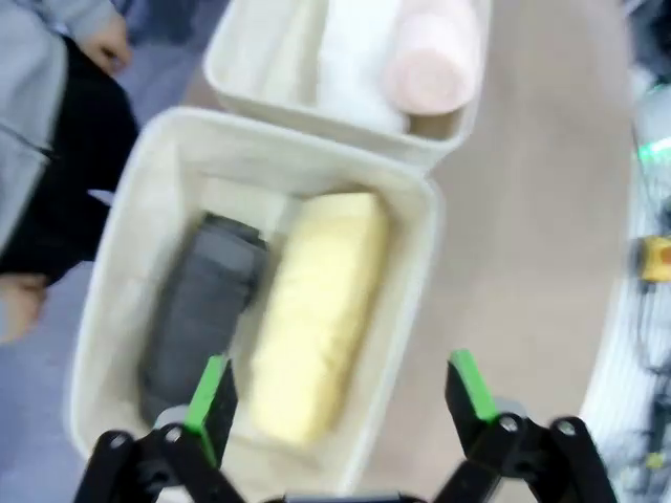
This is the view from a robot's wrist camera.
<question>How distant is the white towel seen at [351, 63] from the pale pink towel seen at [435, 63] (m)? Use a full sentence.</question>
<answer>Measured point to point, the pale pink towel seen at [435, 63] and the white towel seen at [351, 63] are 0.082 meters apart.</answer>
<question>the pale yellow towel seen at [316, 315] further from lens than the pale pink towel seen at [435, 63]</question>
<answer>Yes</answer>
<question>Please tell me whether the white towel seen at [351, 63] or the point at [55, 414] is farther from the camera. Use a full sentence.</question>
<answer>Of the two, the white towel seen at [351, 63] and the point at [55, 414], the farther is the point at [55, 414].</answer>
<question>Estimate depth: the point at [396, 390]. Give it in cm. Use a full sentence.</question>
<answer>The estimated depth of the point at [396, 390] from the camera is 38.1 centimeters.</answer>
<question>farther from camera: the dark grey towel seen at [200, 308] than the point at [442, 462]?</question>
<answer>No</answer>
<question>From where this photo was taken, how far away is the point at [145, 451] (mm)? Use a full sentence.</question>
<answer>The camera is separated from the point at [145, 451] by 85 millimeters.</answer>
